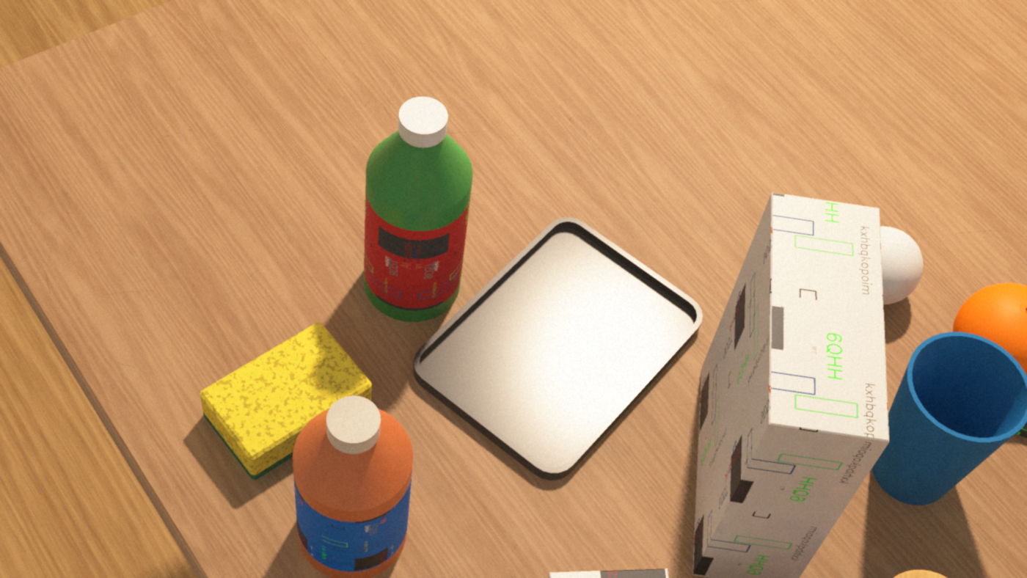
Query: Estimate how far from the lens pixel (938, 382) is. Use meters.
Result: 0.954
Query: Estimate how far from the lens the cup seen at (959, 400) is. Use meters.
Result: 0.959
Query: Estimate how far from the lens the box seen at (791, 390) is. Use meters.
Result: 0.774
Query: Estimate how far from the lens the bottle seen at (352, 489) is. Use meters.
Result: 0.817
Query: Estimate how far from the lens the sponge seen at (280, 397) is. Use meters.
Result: 0.938
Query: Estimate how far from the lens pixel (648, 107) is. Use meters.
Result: 1.151
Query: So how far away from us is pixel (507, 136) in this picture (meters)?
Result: 1.120
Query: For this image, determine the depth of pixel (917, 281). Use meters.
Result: 1.035
